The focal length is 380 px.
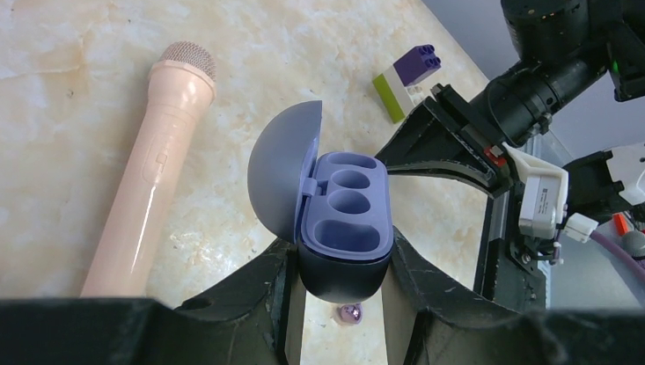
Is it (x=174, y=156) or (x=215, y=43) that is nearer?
(x=174, y=156)

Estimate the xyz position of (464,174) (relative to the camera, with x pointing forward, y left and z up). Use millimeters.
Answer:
(329, -125, 7)

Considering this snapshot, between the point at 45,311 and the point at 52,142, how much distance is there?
273 millimetres

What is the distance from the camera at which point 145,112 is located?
30.2cm

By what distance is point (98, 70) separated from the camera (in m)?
0.293

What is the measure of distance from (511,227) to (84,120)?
541 millimetres

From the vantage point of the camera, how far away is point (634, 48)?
263 mm

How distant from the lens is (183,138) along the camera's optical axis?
0.281 m

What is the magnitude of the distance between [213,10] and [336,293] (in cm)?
35.4

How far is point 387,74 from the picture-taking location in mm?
471

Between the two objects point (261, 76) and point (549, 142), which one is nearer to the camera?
point (261, 76)

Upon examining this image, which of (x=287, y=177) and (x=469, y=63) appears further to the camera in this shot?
(x=469, y=63)

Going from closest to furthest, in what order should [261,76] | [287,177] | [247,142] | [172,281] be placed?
1. [287,177]
2. [172,281]
3. [247,142]
4. [261,76]

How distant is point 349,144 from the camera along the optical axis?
424 mm

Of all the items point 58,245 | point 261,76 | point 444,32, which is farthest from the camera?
point 444,32

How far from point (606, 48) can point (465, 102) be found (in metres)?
0.110

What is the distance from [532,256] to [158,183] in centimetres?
52.3

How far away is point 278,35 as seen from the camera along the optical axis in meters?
0.420

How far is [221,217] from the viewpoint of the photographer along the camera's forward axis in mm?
307

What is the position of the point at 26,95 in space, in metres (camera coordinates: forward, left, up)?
(0.260, 0.195, 0.058)

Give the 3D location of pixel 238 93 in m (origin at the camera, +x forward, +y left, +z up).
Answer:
(0.360, 0.078, 0.083)

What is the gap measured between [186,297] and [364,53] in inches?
14.80

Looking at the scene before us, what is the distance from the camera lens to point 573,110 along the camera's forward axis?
0.762 metres
